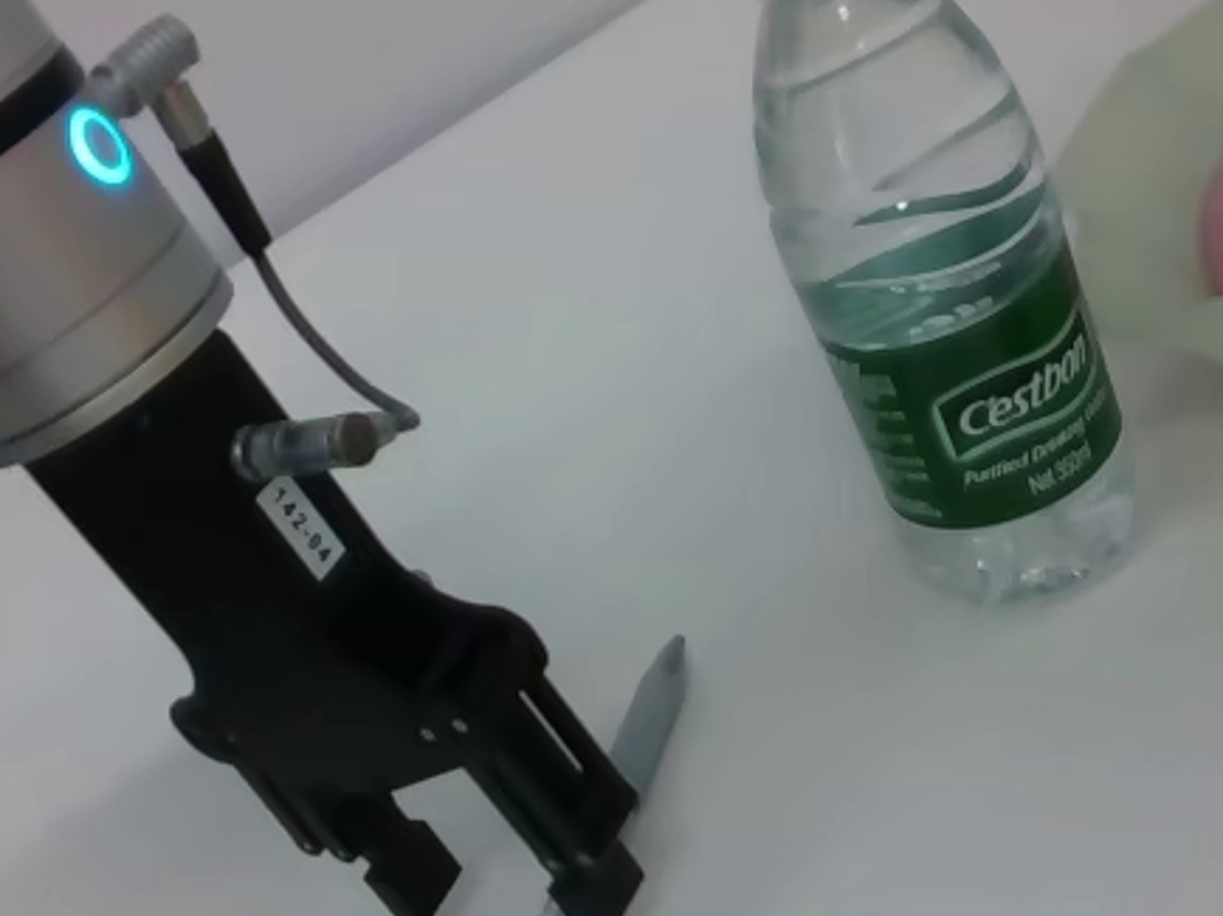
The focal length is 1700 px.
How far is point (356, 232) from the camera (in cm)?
79.8
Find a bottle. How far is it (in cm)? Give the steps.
Position in the image: (951, 331)
Edges: (799, 298), (1061, 210)
Size in the image = √((1061 - 799)² + (298 - 210)²) = 276 px
Actual size ≈ 5.8 cm
Distance from the camera = focal length · actual size / size in the image = 1700 · 5.8 / 276 = 35.7 cm
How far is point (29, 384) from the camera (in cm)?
28.5
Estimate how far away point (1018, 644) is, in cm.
40.7
